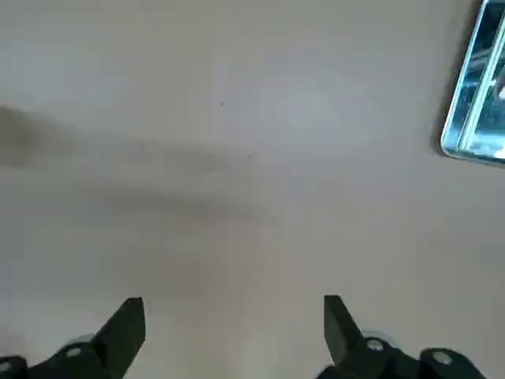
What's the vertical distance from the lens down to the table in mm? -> It's 540mm up.
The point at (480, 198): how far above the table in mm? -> Its height is 0mm.
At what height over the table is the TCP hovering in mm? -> I'd estimate 398mm.
